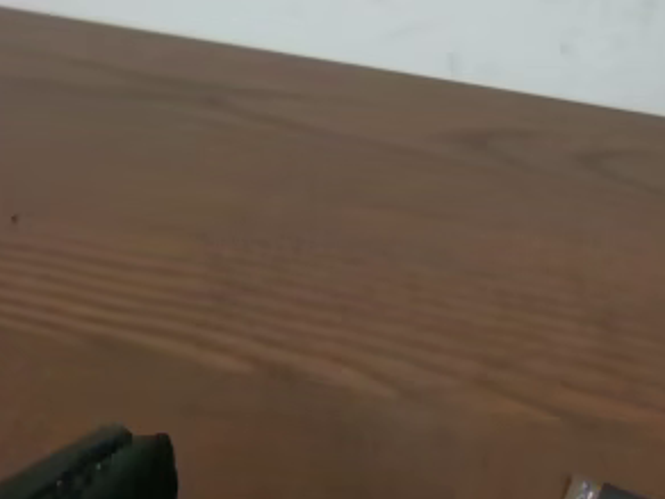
Query: At what distance from the camera does pixel column 657, row 151 appear? [cm]
Result: 51.8 centimeters
Query: What distance separates pixel column 502, row 190 from the camera? [cm]
Result: 46.4 centimeters
Query: How far away does pixel column 249, row 424 sit from the point where this was shot? [cm]
Result: 31.3 centimeters
Query: What's the depth of pixel column 263, row 486 in this frame? [cm]
Result: 29.0 centimeters
Query: I'd like the distance from the camera to pixel column 463, row 411. [cm]
Result: 31.7 centimeters
Query: Need depth of pixel column 488, row 103 from the camera. [cm]
Result: 57.1 centimeters
